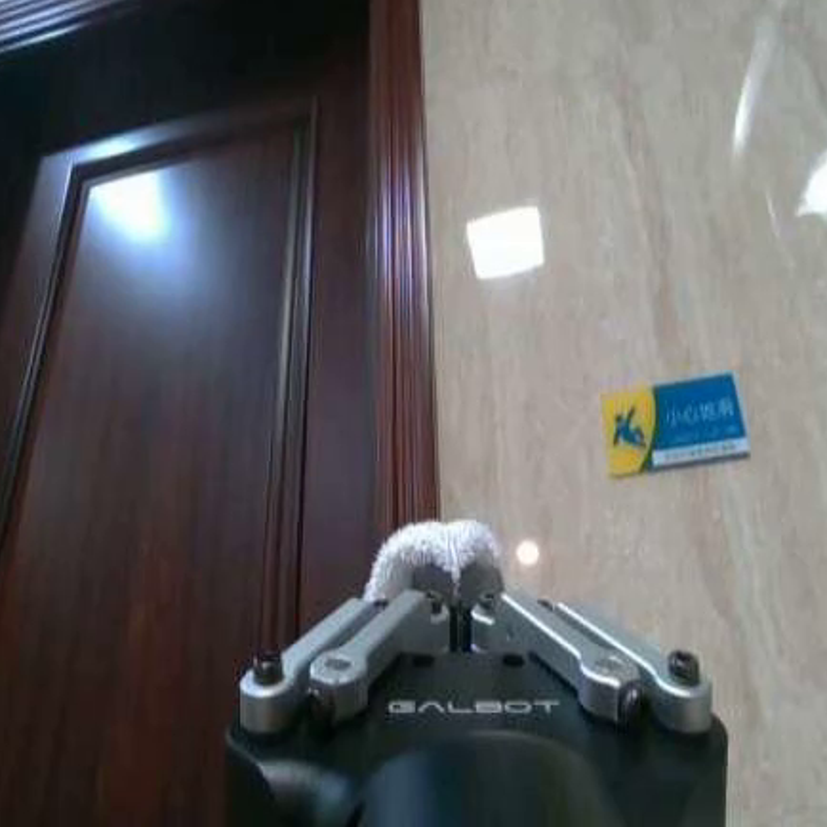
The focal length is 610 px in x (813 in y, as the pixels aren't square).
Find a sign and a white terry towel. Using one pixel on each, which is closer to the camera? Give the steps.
Sign: at (671, 425), depth ≈ 56.0 cm
White terry towel: at (422, 549), depth ≈ 19.7 cm
Depths: 19.7 < 56.0
Closer: white terry towel
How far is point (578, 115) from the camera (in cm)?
70.5
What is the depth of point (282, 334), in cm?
81.3
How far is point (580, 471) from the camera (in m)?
0.565
